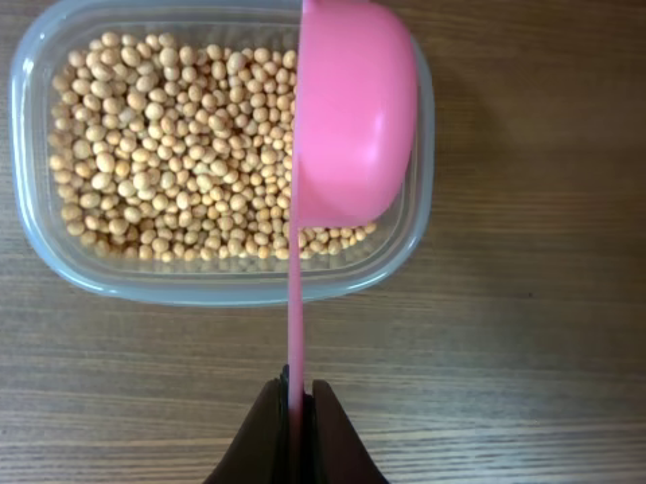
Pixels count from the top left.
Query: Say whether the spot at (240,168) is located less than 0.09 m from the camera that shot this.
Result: Nope
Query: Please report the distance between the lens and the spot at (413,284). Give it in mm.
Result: 259 mm
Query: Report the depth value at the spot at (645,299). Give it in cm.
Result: 28.2 cm
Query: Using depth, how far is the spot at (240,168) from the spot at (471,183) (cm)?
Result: 13.6 cm
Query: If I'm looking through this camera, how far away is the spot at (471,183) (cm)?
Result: 25.7 cm
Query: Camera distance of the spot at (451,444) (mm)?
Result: 275 mm
